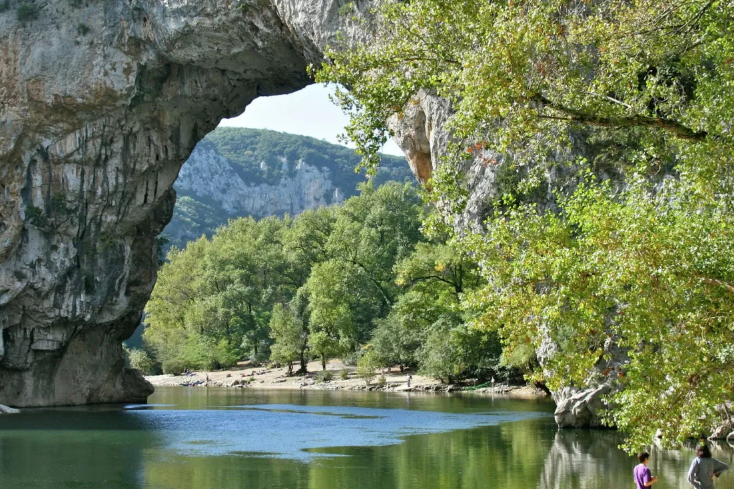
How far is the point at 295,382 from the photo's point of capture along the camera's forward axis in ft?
212

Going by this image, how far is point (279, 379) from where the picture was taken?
66.7m

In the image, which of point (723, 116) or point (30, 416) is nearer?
point (723, 116)

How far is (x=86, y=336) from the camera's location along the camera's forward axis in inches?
1929

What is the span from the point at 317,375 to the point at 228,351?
12.7m

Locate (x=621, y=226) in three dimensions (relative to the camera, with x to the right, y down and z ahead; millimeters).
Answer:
(3252, -228, 10912)

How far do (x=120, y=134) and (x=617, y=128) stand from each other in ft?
121

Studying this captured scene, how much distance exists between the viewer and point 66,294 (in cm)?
4529

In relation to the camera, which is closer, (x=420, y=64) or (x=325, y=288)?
(x=420, y=64)

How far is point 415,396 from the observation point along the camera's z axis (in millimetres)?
50579

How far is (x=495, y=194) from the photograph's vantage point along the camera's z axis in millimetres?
30010

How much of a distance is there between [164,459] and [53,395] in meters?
27.5

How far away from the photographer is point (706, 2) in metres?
11.0

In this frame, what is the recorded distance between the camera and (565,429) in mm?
29742

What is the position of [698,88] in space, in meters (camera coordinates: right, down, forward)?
(4.25, -1.99, 11.07)

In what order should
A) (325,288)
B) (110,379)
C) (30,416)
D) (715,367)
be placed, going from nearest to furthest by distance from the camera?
1. (715,367)
2. (30,416)
3. (110,379)
4. (325,288)

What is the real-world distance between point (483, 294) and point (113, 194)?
1435 inches

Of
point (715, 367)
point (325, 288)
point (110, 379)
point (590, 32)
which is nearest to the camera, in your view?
point (715, 367)

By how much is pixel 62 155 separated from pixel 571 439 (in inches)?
1197

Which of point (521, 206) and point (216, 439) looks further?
point (216, 439)

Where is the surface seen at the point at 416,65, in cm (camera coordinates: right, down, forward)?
(74, -268, 1268)

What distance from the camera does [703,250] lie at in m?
9.69

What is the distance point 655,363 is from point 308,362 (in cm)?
6277
